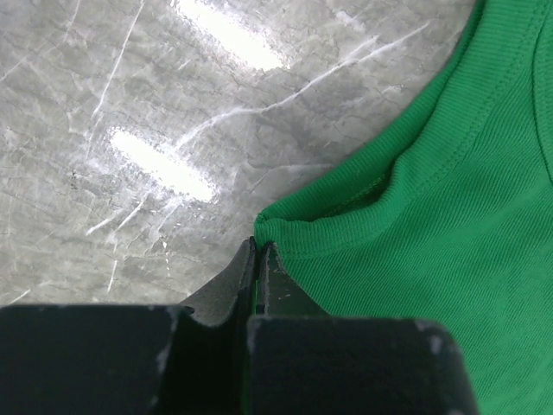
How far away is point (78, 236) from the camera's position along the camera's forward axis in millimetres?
170

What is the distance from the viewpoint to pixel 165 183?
0.16 metres

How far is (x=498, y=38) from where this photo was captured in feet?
0.46

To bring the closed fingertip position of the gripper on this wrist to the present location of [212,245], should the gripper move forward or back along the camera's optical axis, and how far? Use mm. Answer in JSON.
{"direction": "forward", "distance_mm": 24}

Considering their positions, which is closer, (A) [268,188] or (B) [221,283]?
(B) [221,283]

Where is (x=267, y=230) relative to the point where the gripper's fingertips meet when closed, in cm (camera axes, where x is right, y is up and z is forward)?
(0.2, 0.8, 1.0)

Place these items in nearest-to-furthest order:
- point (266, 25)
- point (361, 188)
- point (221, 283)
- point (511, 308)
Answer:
point (221, 283)
point (266, 25)
point (361, 188)
point (511, 308)

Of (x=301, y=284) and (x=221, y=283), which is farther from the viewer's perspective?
(x=301, y=284)

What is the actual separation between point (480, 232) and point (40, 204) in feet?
0.72

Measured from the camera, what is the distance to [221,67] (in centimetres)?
14.7

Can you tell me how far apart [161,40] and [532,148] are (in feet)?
0.57

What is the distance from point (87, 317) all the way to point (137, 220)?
0.14 metres

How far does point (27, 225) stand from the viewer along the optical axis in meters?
0.17

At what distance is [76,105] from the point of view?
0.15 meters

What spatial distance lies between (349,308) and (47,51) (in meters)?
0.19

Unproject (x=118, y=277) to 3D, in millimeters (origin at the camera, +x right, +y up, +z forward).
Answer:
(-83, -36, 178)

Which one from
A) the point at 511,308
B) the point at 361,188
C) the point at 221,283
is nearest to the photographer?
the point at 221,283

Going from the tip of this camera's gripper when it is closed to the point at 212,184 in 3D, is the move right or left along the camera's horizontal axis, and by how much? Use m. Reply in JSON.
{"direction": "left", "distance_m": 0.024}

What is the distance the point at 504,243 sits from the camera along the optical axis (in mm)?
169

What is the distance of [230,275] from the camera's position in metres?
0.10

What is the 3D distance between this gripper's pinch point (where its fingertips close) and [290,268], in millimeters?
29

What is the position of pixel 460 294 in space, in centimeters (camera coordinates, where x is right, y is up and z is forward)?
(9.9, -4.5, 17.9)

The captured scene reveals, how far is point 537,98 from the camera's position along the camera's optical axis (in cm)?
14.6

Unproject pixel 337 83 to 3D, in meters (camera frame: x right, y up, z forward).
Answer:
(0.028, 0.056, 0.150)

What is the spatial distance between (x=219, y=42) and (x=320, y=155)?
0.07 m

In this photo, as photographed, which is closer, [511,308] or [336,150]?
[336,150]

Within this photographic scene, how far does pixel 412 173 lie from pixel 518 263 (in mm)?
78
